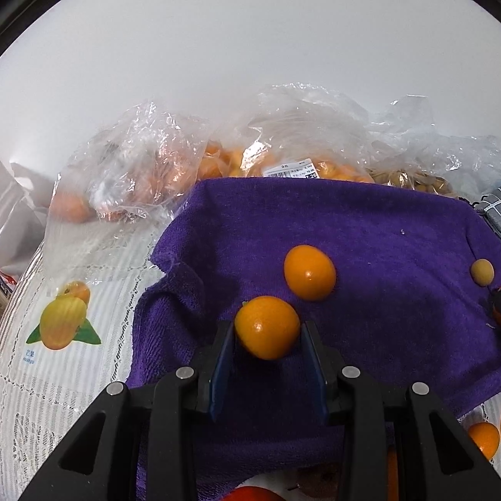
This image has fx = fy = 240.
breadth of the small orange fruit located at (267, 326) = 0.03 m
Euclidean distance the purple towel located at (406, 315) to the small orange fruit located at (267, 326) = 0.11 m
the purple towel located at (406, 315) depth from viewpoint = 0.15 m
